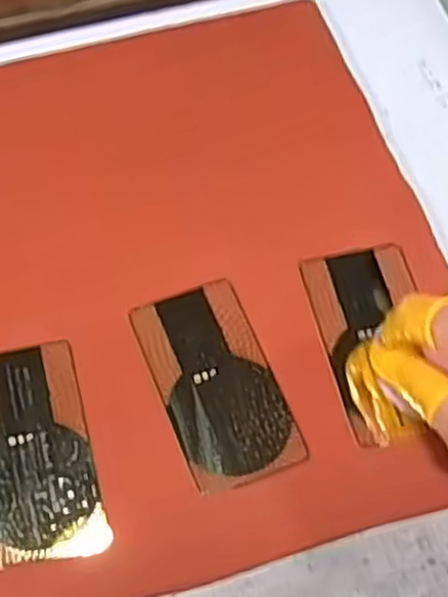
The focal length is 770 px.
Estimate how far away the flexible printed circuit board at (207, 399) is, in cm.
32.4
